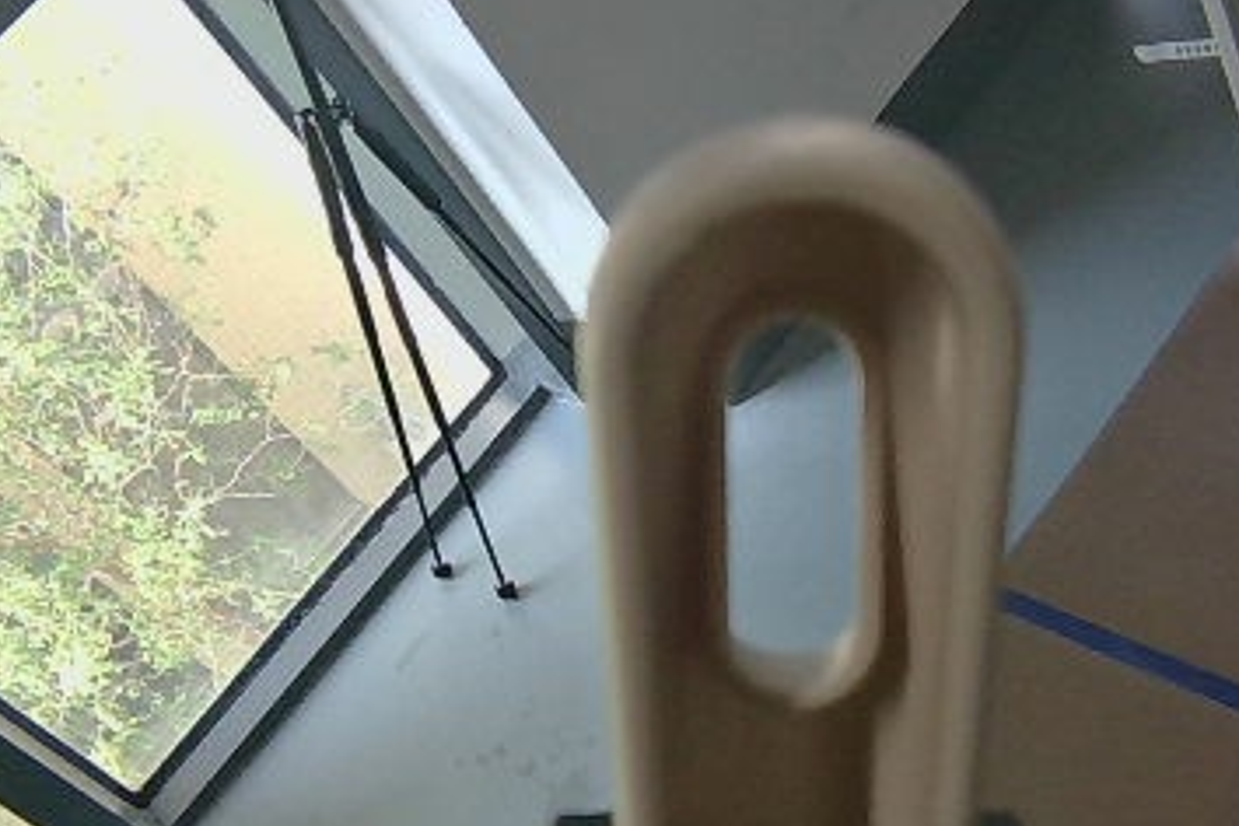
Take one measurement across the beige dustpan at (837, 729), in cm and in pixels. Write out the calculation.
True span ≈ 2.8 cm
Edge pixels: (621, 729), (974, 729)
Apparent span = 974 - 621 = 353 px
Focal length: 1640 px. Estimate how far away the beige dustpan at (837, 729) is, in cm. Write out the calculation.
Depth = focal length · true span / apparent span = 1640 · 2.8 / 353 = 13.0 cm
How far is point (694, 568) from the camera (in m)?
0.124
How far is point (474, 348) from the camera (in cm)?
219.6
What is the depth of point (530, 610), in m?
1.972
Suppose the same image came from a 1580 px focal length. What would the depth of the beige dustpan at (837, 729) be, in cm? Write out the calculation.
Depth = focal length · true span / apparent span = 1580 · 2.8 / 353 = 12.5 cm
